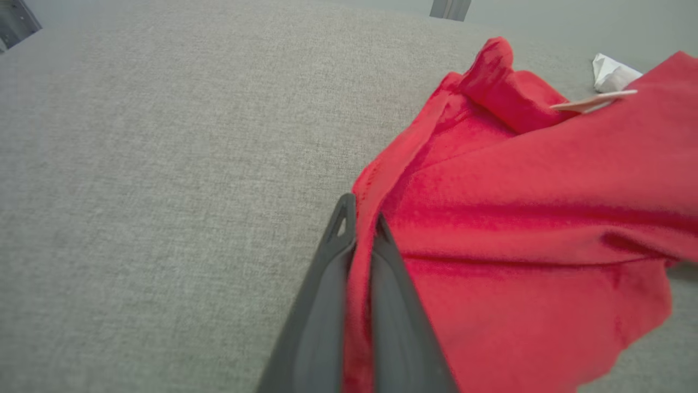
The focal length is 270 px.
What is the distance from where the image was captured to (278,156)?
14.9 centimetres

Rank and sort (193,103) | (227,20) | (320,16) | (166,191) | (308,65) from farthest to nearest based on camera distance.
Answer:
(320,16), (227,20), (308,65), (193,103), (166,191)

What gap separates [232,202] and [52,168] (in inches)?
4.00

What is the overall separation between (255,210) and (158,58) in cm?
16.3

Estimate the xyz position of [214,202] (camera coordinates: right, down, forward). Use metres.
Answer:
(-0.067, 0.008, 0.130)

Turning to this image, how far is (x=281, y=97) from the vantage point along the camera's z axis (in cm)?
17.7

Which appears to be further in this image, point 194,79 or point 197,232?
point 194,79

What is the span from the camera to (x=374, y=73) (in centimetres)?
20.4

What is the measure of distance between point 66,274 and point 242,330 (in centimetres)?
8.0

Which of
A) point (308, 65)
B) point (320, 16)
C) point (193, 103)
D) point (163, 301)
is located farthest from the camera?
point (320, 16)

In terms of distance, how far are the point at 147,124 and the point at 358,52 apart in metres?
0.163

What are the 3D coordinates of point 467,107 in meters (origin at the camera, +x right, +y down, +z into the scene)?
(0.079, -0.054, 0.178)

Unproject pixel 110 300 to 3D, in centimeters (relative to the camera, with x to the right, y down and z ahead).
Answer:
(-9.7, 4.6, 10.3)

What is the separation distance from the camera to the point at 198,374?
95mm

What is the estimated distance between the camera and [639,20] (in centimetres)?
54.8

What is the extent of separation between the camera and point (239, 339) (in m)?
0.102

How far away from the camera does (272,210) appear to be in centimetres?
13.1

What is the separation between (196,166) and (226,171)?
0.017m

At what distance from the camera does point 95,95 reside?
0.168 metres

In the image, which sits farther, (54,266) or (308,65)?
(308,65)

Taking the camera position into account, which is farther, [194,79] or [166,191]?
[194,79]

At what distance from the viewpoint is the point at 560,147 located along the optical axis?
129 millimetres

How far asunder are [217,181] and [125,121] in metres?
0.078
